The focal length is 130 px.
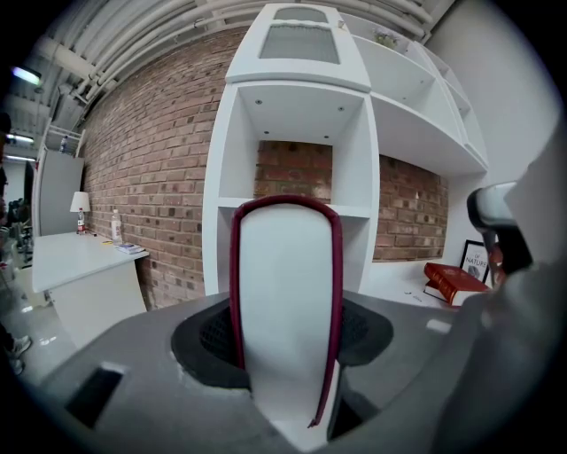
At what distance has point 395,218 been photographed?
1.639 ft

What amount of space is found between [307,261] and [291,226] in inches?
0.85

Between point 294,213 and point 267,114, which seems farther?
point 267,114

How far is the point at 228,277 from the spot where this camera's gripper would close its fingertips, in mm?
210

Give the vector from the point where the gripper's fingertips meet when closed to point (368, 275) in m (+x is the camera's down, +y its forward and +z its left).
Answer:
(0.037, 0.096, -0.141)

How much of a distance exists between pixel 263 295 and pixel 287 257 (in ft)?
0.085

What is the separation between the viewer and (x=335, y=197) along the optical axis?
0.371 m

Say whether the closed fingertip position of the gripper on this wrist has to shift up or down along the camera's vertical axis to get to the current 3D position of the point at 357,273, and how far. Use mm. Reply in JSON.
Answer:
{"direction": "down", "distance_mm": 37}

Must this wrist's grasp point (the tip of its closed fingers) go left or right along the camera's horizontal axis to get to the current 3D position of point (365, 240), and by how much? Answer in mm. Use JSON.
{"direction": "right", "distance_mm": 132}

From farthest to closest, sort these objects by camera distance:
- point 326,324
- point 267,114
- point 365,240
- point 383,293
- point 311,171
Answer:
point 311,171 > point 383,293 > point 267,114 > point 365,240 > point 326,324

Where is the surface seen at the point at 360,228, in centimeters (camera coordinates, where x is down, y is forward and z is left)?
(0.7, 23.0, -14.2)

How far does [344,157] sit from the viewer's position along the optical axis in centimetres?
30.9

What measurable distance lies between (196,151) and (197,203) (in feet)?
0.802

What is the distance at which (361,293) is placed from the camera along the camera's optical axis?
0.682 feet

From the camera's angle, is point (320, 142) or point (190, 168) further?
point (190, 168)

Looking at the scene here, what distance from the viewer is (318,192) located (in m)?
0.500

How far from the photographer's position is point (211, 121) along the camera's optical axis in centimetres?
48.7

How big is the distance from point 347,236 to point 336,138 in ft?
0.994

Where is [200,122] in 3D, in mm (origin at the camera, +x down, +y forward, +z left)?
(-488, 488, 400)

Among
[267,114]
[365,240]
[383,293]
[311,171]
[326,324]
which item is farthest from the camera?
[311,171]

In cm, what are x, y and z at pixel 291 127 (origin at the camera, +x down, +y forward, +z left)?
(-27.5, 32.9, -2.2)

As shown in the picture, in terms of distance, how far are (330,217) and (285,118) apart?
0.345 m

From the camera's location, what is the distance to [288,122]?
0.311m

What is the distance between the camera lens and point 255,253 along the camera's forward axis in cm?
7.4

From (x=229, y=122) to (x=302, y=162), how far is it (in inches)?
13.57

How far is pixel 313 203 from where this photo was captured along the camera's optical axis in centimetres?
7.7

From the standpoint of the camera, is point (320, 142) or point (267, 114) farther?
point (320, 142)
